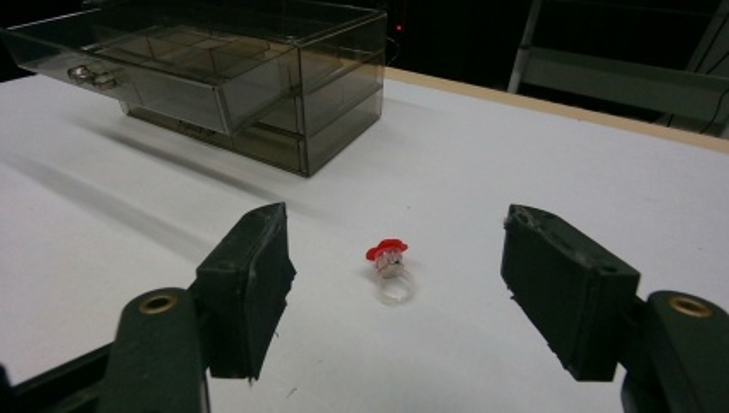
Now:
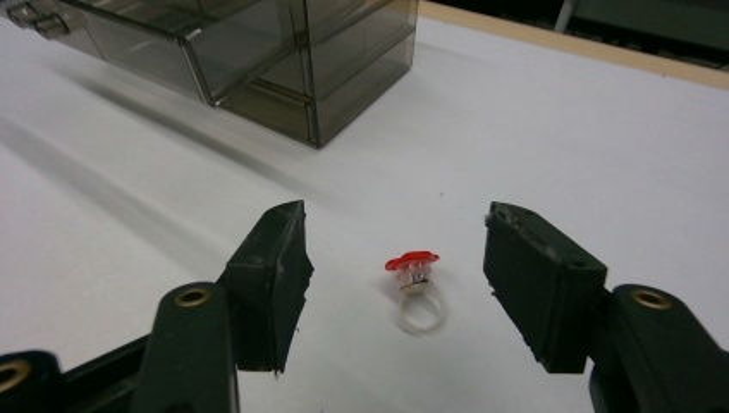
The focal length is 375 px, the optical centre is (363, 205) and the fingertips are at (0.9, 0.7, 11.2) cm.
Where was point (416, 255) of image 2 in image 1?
[389, 243]
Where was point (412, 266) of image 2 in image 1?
[386, 253]
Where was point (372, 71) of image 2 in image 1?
[348, 118]
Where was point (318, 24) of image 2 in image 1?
[308, 80]
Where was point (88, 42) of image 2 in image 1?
[132, 92]
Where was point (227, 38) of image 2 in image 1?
[238, 90]
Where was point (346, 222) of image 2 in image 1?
[333, 230]
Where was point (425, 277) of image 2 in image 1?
[397, 260]
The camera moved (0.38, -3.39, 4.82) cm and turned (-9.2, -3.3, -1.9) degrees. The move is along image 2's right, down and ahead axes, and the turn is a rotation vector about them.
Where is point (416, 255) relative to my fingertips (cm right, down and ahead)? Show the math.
Same point in image 1: (389, 243)
Lens distortion: small
Without the rotation = (389, 243) rotated by (9.2, 3.3, 1.9) degrees = (410, 184)
Parallax in y = 184 − 255 = -71 px
Pixels from centre = 184 − 205 = -21 px
Depth = (focal length × move down − pixels from centre × move ahead) ÷ parallax = (375 × (-3.39) − (-21) × 4.82) ÷ (-71) = (-1271.25 − (-101.22)) ÷ (-71) = -1170.03 ÷ (-71) = 16.5 cm
Right of the camera = (x − centre x) × depth ÷ focal length = (416 − 363) × 16.5 ÷ 375 = 2.3 cm
Down from the camera = (y − centre y) × depth ÷ focal length = (255 − 205) × 16.5 ÷ 375 = 2.2 cm
Offset = (right, down, depth) − fingertips = (2.3, 2.2, 16.5) − (0.9, 0.7, 11.2) = (1.4, 1.5, 5.3) cm
Between the fingers? no
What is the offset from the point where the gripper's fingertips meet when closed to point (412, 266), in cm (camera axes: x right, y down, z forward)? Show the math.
Same point in image 1: (386, 253)
Lens distortion: small
Without the rotation = (386, 253) rotated by (9.2, 3.3, 1.9) degrees = (407, 194)
Parallax in y = 194 − 266 = -72 px
Pixels from centre = 194 − 205 = -11 px
Depth = (focal length × move down − pixels from centre × move ahead) ÷ parallax = (375 × (-3.39) − (-11) × 4.82) ÷ (-72) = (-1271.25 − (-53.02)) ÷ (-72) = -1218.23 ÷ (-72) = 16.9 cm
Right of the camera = (x − centre x) × depth ÷ focal length = (412 − 363) × 16.9 ÷ 375 = 2.2 cm
Down from the camera = (y − centre y) × depth ÷ focal length = (266 − 205) × 16.9 ÷ 375 = 2.7 cm
Offset = (right, down, depth) − fingertips = (2.2, 2.7, 16.9) − (0.9, 0.7, 11.2) = (1.3, 2.0, 5.7) cm
Between the fingers? no
